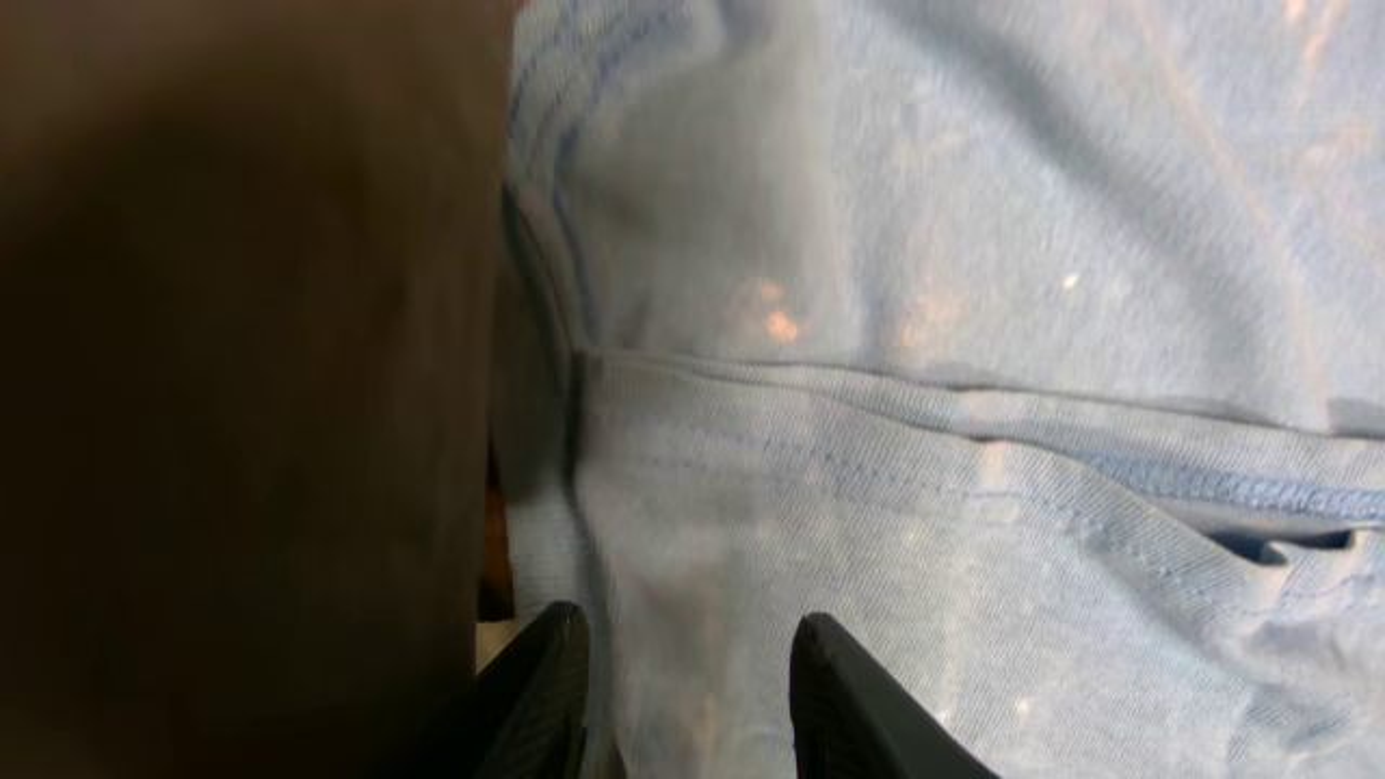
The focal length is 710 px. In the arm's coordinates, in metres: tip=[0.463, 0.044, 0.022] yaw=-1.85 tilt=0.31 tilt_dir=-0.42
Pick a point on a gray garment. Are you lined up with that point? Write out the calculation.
Gray garment: at (873, 204)
Going straight down, the gripper lands at: (683, 562)
Error right in the picture ≈ 0.030 m
Error up in the picture ≈ 0.061 m
Picture right, in the arm's axes = (cos(yaw), sin(yaw)) = (cos(-1.85), sin(-1.85)) = (-0.276, -0.961)
Picture up, in the arm's axes = (-sin(yaw), cos(yaw)) = (0.961, -0.276)
Move = error right · picture right + error up · picture up = 0.030 · (-0.276, -0.961) + 0.061 · (0.961, -0.276) = (0.050, -0.046) m
Goal = tip + move = (0.463, 0.044) + (0.050, -0.046) = (0.513, -0.002) m
Distance to move = √(0.050² + (-0.046)²) = 0.068 m
Lined up (within 0.02 m)? 0.068 ≥ 0.02, so no
